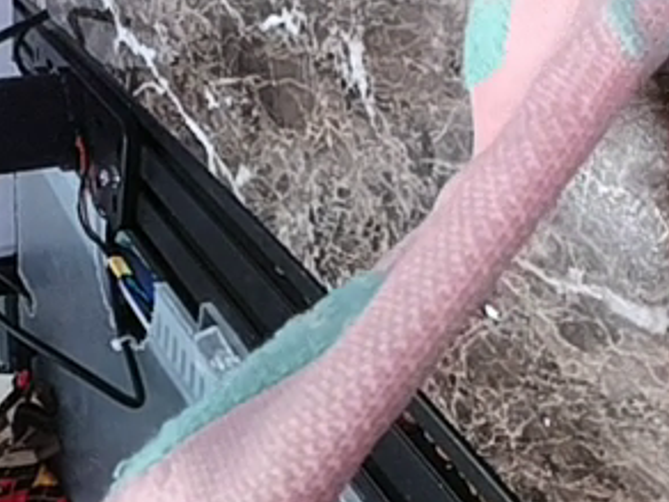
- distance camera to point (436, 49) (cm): 22.0
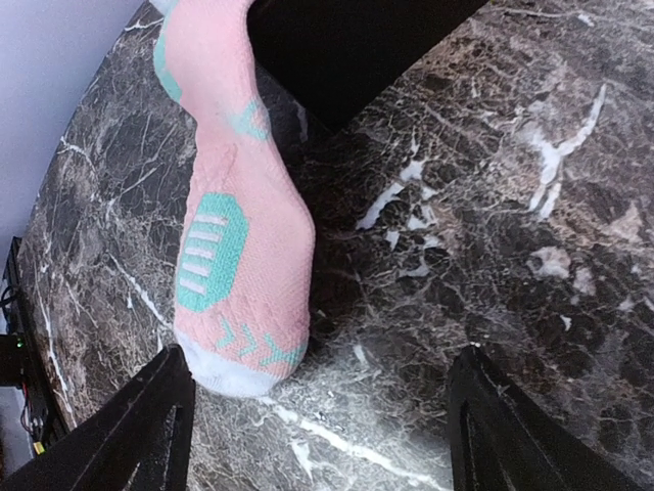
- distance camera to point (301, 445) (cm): 14.0
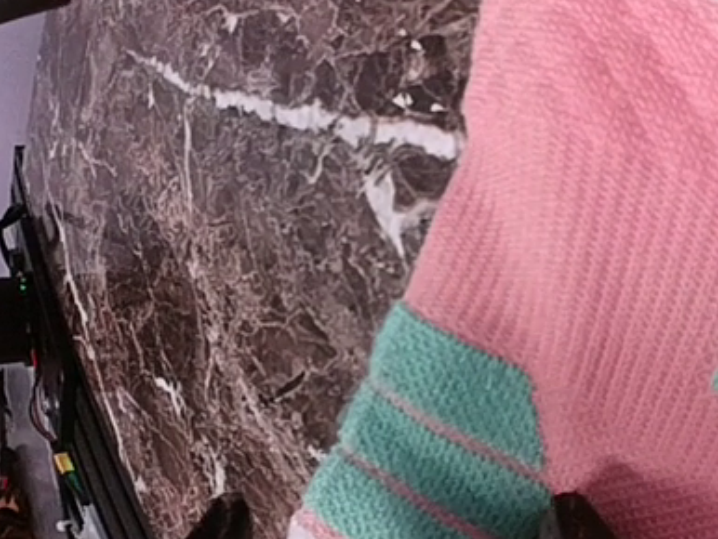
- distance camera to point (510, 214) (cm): 9.2
